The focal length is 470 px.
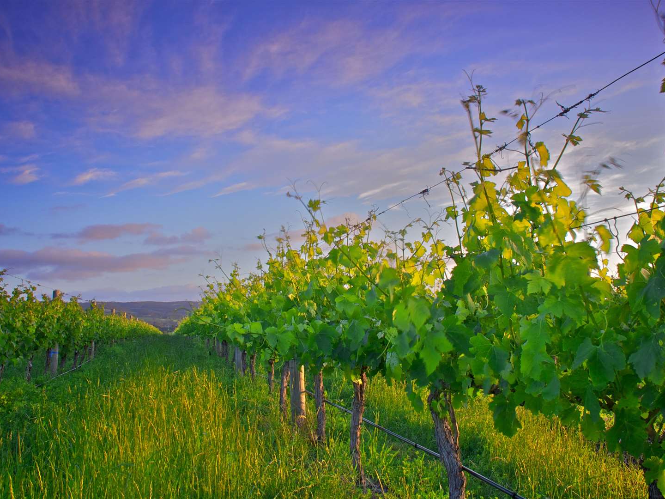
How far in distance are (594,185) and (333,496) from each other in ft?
10.7

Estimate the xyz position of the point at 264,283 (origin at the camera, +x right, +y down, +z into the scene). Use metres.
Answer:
(-1.15, 0.58, 8.05)

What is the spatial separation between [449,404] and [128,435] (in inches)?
147

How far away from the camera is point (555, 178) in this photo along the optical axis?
2.25m

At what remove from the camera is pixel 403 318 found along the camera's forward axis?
212 centimetres

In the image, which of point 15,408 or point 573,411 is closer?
point 573,411

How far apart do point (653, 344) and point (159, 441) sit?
4.78 meters

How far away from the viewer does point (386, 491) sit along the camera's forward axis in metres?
4.88

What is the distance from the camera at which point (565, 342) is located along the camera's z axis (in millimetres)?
2001

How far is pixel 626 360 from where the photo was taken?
204cm

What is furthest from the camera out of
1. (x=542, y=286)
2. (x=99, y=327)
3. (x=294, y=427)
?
(x=99, y=327)

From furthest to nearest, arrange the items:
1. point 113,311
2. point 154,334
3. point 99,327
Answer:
1. point 154,334
2. point 113,311
3. point 99,327

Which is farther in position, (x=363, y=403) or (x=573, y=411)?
(x=363, y=403)

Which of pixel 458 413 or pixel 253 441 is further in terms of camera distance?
pixel 458 413

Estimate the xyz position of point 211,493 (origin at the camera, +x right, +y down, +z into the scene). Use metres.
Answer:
(-1.03, 2.08, 4.01)

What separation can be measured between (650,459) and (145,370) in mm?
9351

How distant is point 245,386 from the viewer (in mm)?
9156

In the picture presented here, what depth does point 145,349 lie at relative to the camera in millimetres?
18496

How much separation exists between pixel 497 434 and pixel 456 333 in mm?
4463

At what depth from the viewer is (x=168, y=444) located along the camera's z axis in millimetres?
4964

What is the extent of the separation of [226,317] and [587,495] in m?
7.27

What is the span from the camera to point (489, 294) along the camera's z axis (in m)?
2.19

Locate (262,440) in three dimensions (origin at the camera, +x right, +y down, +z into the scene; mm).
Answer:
(-813, 2220, 5488)
